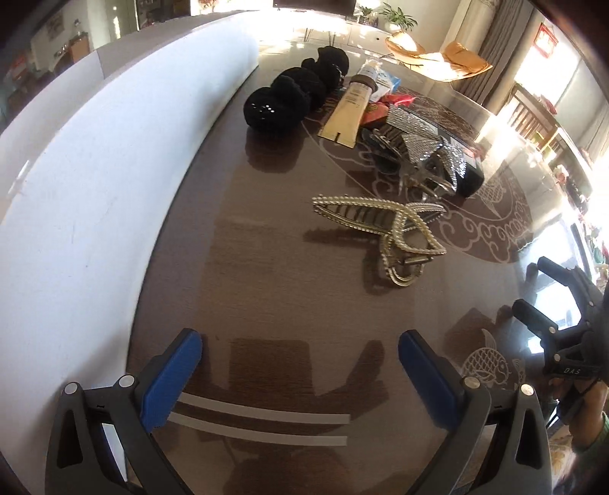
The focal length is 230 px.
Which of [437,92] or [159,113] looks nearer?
[159,113]

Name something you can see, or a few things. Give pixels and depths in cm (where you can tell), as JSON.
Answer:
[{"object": "tan tube", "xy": [348, 110], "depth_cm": 17.7}, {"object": "white board", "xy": [95, 171]}, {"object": "rhinestone bow clip", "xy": [426, 152], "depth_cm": 13.0}]

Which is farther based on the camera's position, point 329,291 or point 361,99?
point 361,99

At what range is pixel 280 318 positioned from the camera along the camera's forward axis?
4.72 inches

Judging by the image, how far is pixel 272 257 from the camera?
0.132 meters

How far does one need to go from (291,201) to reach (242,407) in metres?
0.126

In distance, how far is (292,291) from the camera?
0.126 meters

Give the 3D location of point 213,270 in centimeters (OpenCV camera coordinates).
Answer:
(-4.7, 0.3, 12.5)

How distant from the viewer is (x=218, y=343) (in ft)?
0.363

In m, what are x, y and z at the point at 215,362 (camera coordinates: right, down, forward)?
(-0.042, 0.050, 0.107)

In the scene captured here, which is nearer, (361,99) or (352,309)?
(352,309)

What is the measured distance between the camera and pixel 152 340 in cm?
10.6

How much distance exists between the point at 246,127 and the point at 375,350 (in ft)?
0.655

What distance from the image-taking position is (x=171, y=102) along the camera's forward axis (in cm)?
10.3

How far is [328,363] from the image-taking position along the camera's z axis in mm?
114

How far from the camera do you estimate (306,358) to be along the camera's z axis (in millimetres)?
114

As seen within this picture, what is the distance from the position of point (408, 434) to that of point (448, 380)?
73mm

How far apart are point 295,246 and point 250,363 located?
0.231 feet
